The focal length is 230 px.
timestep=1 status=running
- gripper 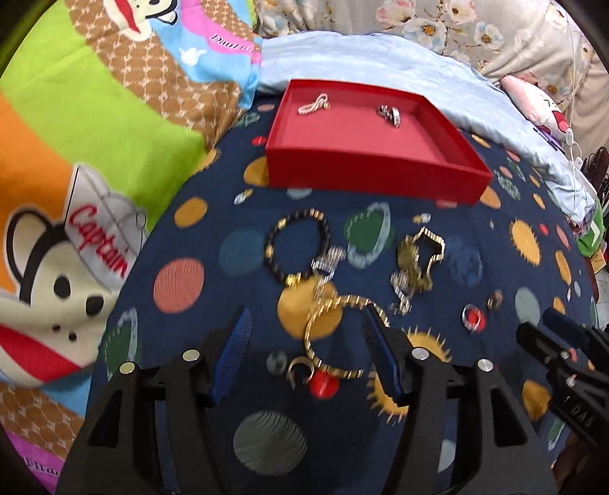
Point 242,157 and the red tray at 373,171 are 159 millimetres apart.
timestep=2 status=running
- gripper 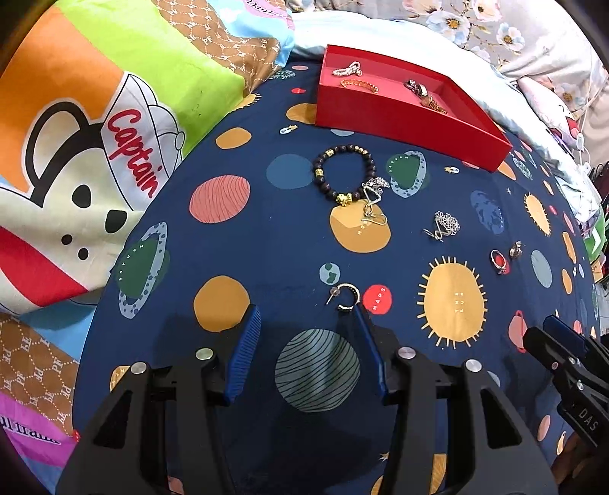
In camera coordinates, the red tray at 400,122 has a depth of 201 millimetres.
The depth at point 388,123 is 205 millimetres.
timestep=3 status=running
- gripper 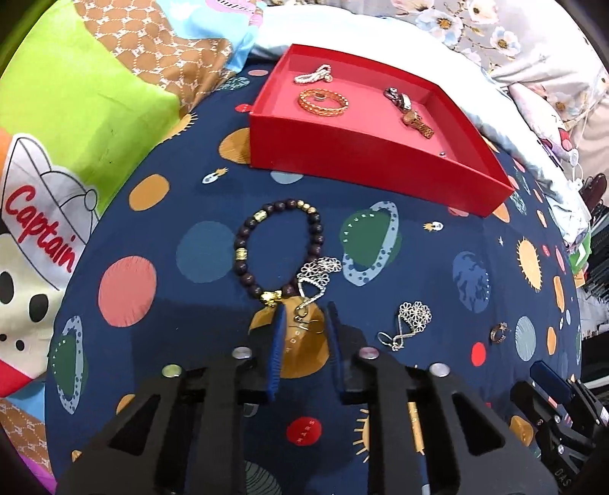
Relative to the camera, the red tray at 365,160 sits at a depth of 156 millimetres.
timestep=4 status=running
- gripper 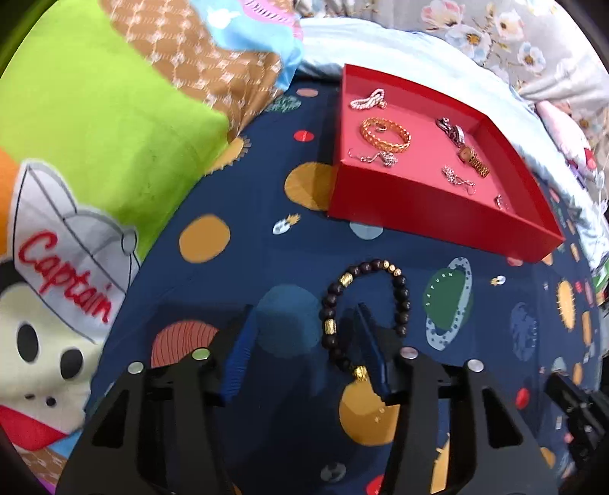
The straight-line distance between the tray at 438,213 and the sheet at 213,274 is 150 millimetres.
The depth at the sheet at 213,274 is 135 millimetres.
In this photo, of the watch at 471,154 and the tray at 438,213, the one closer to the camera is the tray.
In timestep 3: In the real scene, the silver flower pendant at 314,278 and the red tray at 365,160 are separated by 91 millimetres, point to point.
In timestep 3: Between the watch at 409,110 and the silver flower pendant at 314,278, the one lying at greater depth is the watch.
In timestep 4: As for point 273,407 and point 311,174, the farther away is point 311,174.
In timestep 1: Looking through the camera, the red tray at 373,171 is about 203 millimetres away.
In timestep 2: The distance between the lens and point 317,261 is 150 millimetres.
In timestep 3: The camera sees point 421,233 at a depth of 170 millimetres.
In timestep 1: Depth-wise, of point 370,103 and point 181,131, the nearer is point 181,131.
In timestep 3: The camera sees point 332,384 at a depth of 114 millimetres.
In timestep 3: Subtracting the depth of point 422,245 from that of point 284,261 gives -22 millimetres.
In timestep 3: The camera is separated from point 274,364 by 75 millimetres.
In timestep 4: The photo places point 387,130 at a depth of 236 millimetres.
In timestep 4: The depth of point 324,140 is 213 millimetres.
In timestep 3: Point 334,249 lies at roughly 152 millimetres from the camera.
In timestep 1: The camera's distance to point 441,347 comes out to 147 millimetres.
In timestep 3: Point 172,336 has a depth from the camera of 110 millimetres.
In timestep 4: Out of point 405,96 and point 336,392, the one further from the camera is point 405,96.
